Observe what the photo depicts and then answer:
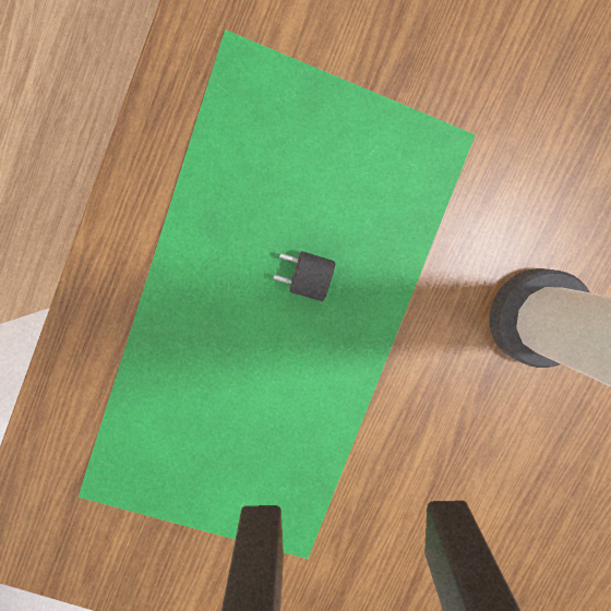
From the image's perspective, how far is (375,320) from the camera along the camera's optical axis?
1.315 feet

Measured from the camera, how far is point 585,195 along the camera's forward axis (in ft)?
1.312

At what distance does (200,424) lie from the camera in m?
0.404

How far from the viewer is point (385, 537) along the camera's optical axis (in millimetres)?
440

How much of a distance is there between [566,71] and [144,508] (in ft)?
1.796

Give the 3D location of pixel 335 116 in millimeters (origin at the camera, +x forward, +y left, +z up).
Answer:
(370, -25, 160)

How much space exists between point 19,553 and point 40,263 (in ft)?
2.596

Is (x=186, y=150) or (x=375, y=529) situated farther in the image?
(x=375, y=529)

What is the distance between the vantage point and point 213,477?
0.413 meters

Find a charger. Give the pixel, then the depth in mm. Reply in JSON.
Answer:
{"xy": [309, 275], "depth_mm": 365}

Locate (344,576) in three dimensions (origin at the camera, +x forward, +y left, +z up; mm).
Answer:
(443, -39, -273)

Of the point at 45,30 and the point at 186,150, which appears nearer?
the point at 186,150

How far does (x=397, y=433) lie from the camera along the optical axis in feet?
1.387

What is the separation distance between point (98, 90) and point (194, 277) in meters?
0.829

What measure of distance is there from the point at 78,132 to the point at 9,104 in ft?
0.821

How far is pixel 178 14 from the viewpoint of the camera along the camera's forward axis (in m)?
0.351

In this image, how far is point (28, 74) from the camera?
2.408 feet
